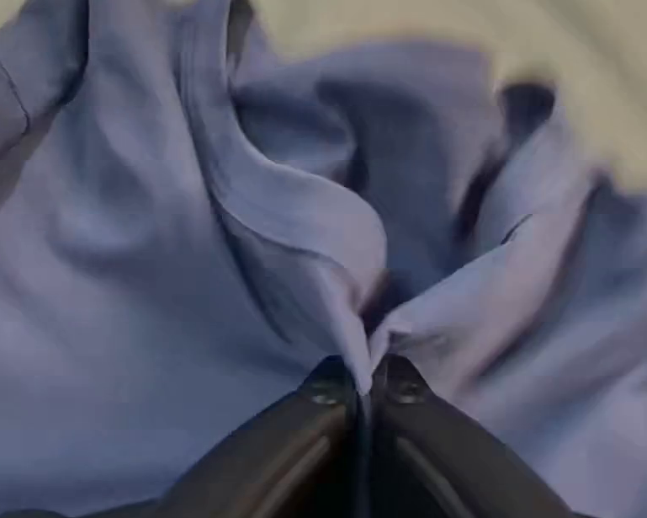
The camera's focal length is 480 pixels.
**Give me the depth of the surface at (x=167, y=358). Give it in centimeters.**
Close to 13.5 centimeters.

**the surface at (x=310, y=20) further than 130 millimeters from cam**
Yes.

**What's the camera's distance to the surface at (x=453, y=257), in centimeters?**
About 13.8 centimeters from the camera.

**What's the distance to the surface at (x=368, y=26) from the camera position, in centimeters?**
Looks like 18.1 centimeters.

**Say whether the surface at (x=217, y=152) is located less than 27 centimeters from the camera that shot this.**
Yes.

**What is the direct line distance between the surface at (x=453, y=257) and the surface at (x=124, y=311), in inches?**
Straight line: 3.9 inches.

